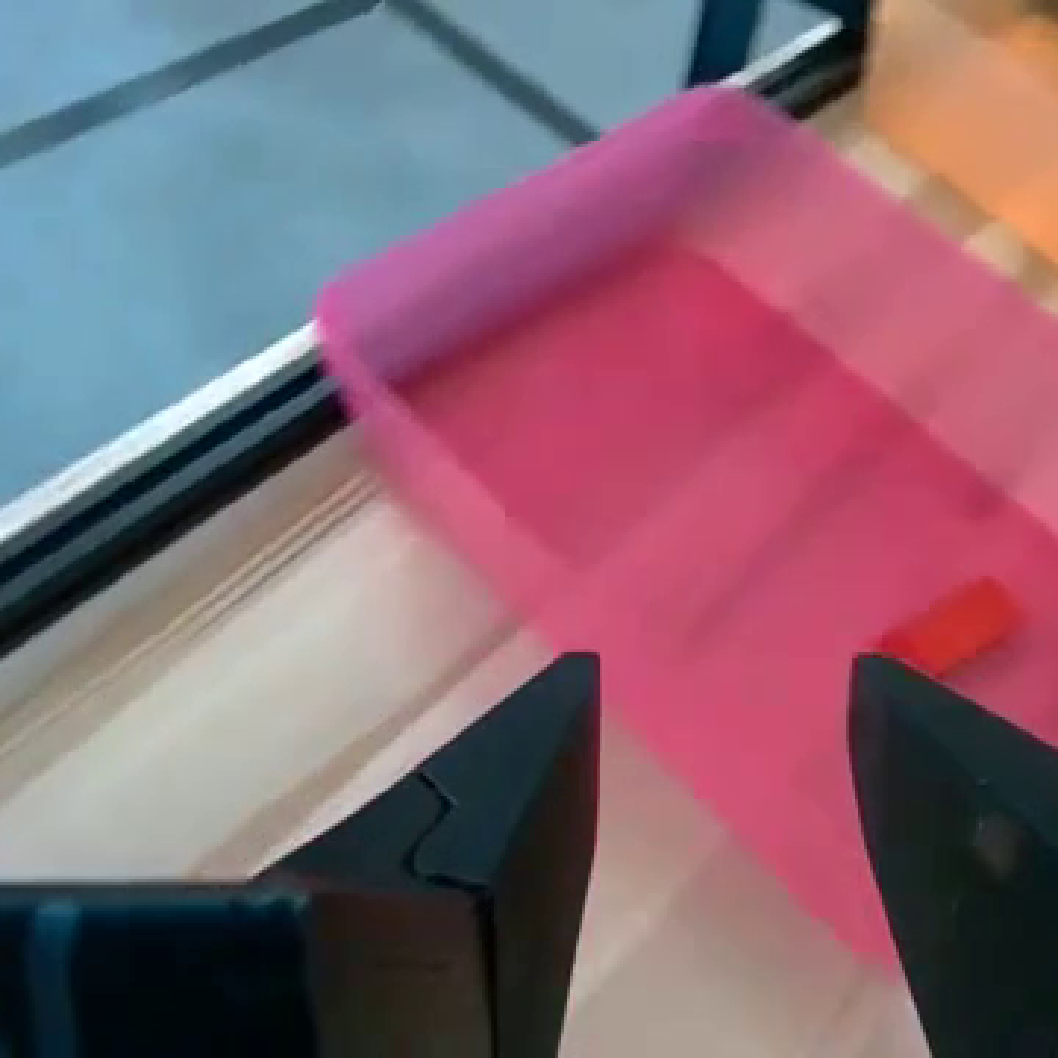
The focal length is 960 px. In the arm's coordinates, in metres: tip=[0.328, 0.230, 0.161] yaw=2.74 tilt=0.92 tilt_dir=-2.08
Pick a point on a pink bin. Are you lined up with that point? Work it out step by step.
Pink bin: at (586, 442)
Where the gripper would land if it went straight down: (606, 953)
Error right in the picture ~ -0.012 m
Error up in the picture ~ 0.164 m
Picture right, in the arm's axes = (cos(yaw), sin(yaw)) = (cos(2.74), sin(2.74)) = (-0.920, 0.391)
Picture up, in the arm's axes = (-sin(yaw), cos(yaw)) = (-0.391, -0.920)
Move = error right * picture right + error up * picture up = -0.012 * (-0.920, 0.391) + 0.164 * (-0.391, -0.920) = (-0.053, -0.156) m
Target = tip + move = (0.328, 0.230) + (-0.053, -0.156) = (0.275, 0.074) m
Length of the move = sqrt((-0.053)**2 + (-0.156)**2) = 0.165 m
Lined up (within 0.02 m)? 0.165 >= 0.02, so no
